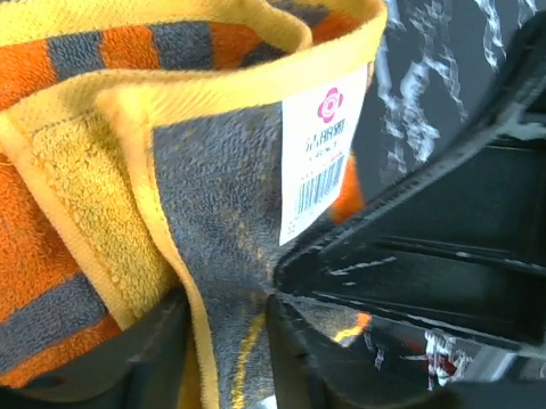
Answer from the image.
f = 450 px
<question>aligned with the cloth at pixel 132,187 within 3 centimetres? Return a boolean.</question>
<answer>False</answer>
<question>Left of the end effector or right of it, where's the sewn label at pixel 320,115?</question>
<answer>right</answer>
<question>how far forward along the approach axis is the sewn label at pixel 320,115 relative to the finger tips
Use centimetres. Number only.</question>
<answer>2</answer>
